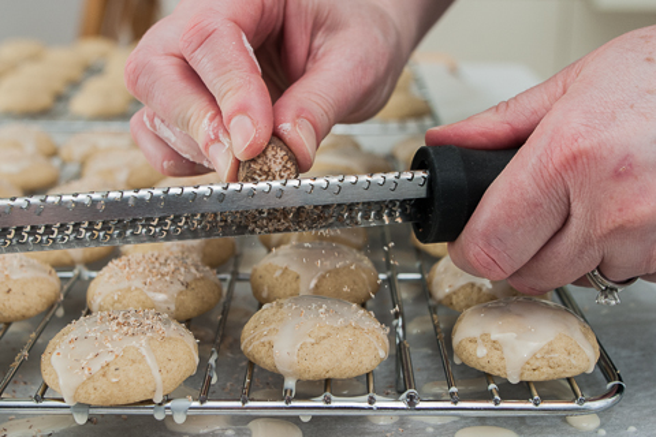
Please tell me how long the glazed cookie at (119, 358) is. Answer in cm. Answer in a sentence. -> In real life, the glazed cookie at (119, 358) is about 5.3 cm long.
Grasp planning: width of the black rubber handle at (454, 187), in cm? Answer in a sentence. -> To grasp the black rubber handle at (454, 187), the gripper must open about 3.6 cm.
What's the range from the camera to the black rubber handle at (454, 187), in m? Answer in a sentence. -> The z-distance from the camera to the black rubber handle at (454, 187) is 0.302 m.
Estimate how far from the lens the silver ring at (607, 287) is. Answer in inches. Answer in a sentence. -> Relative to the camera, the silver ring at (607, 287) sits at a depth of 12.6 in.
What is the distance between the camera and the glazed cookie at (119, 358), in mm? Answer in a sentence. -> From where the picture was taken, the glazed cookie at (119, 358) is about 300 mm away.
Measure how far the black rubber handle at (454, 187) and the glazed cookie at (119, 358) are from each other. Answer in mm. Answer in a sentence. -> Going straight from the black rubber handle at (454, 187) to the glazed cookie at (119, 358) covers 125 mm.
